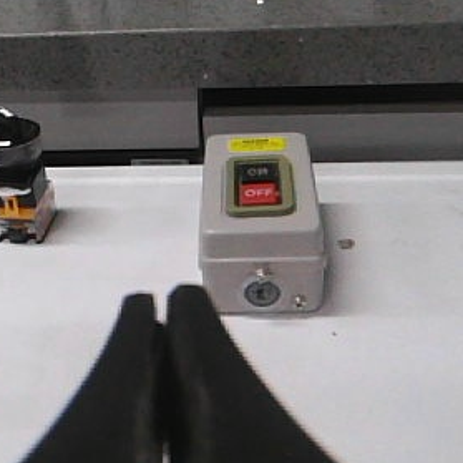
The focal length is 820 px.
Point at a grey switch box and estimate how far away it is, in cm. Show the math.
Pixel: (259, 218)
Opposite edges: (199, 223), (321, 223)
Apparent size = 321 − 199 = 122 px
True size ≈ 5.6 cm
Distance from the camera = focal length × true size / apparent size = 820 × 5.6 / 122 = 37.6 cm
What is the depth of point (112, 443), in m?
0.07
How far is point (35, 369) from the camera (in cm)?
37.5
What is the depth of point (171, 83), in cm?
50.5
